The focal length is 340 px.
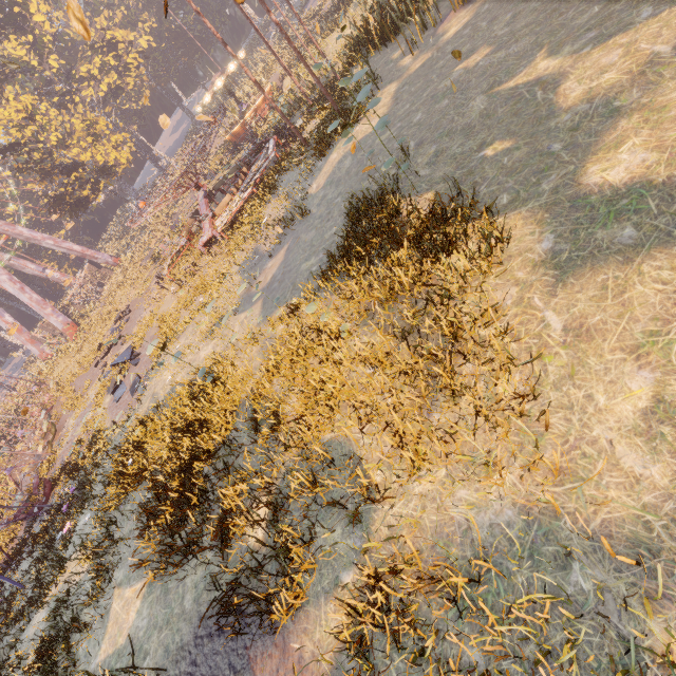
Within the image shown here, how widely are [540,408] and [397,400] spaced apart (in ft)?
5.73

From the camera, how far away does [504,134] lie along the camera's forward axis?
6.74m

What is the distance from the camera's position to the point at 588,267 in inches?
169

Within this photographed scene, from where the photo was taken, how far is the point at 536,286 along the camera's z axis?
4633mm

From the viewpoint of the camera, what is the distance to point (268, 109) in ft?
119

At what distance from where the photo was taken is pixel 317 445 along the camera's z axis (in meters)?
5.79

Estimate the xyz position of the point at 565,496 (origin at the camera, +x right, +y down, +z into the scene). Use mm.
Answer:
(2258, 1577, 3354)

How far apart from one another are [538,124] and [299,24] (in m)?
57.6

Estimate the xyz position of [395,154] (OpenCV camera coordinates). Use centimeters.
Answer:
(162, -516, 951)

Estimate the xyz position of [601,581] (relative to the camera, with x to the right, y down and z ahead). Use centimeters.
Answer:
(228, 211, 293)

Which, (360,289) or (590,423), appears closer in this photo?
(590,423)

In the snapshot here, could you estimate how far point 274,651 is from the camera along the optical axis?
458cm

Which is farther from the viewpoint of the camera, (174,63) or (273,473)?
(174,63)

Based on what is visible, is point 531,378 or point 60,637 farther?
point 60,637

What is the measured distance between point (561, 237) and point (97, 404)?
79.2 ft

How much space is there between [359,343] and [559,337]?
284cm

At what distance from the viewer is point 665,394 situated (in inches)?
126

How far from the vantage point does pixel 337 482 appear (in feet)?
16.8

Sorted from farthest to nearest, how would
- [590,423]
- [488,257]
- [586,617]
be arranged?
1. [488,257]
2. [590,423]
3. [586,617]

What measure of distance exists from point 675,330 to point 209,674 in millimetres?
7485

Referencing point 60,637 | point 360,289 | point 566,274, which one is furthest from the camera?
point 60,637

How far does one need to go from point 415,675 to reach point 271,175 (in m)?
19.0

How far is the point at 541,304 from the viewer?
4.46m
